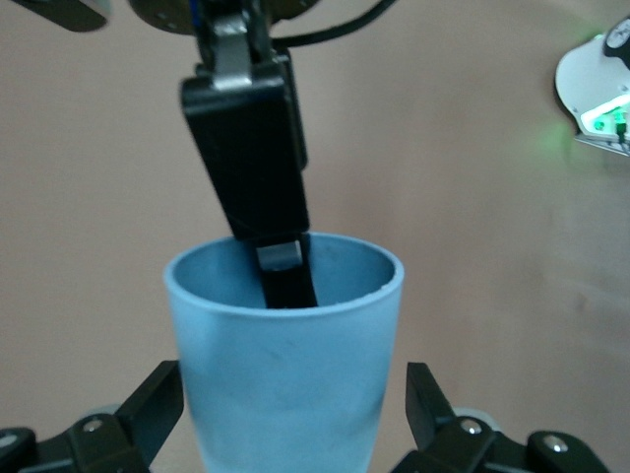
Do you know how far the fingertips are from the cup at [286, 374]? 47 mm
